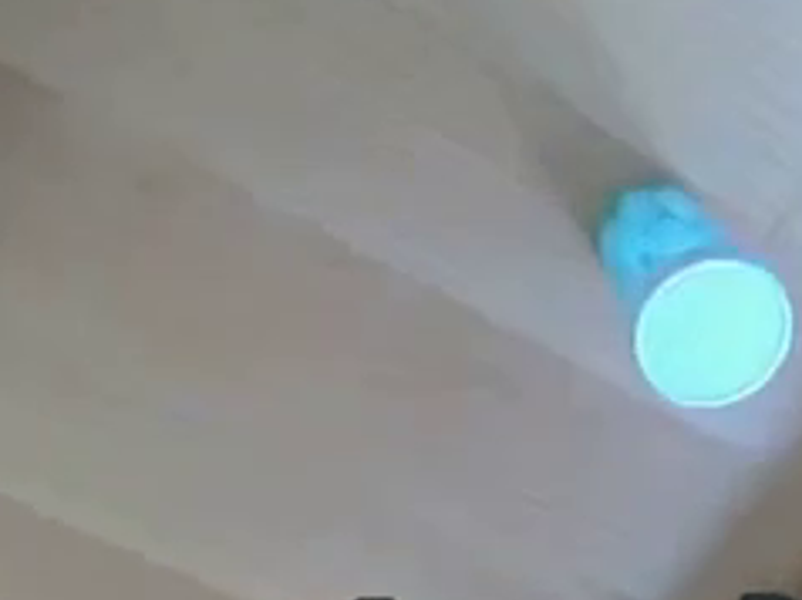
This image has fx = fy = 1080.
> Does the white cap located at (712, 325) measure less than 2 inches from side to side? Answer yes or no.
Yes.
